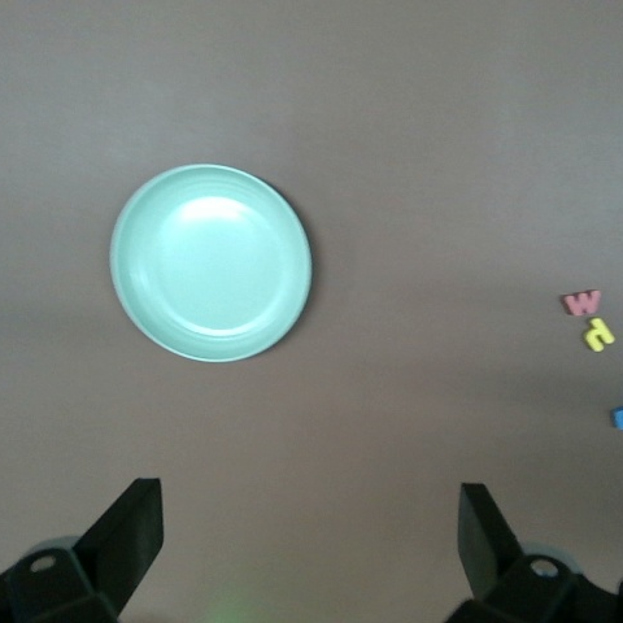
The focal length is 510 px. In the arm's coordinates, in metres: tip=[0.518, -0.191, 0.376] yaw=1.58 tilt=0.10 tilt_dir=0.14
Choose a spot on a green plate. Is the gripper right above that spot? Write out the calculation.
Green plate: at (209, 264)
Going straight down, the gripper lands at: (329, 309)
Gap right in the picture ≈ -0.124 m
Gap up in the picture ≈ 0.053 m
Picture right, in the arm's axes = (cos(yaw), sin(yaw)) = (cos(1.58), sin(1.58)) = (-0.009, 1.000)
Picture up, in the arm's axes = (-sin(yaw), cos(yaw)) = (-1.000, -0.009)
Move = gap right × picture right + gap up × picture up = -0.124 × (-0.009, 1.000) + 0.053 × (-1.000, -0.009) = (-0.052, -0.124) m
New position = tip + move = (0.518, -0.191) + (-0.052, -0.124) = (0.466, -0.315) m
Length of the move = √((-0.052)² + (-0.124)²) = 0.134 m
Lined up (within 0.02 m)? 0.134 ≥ 0.02, so no
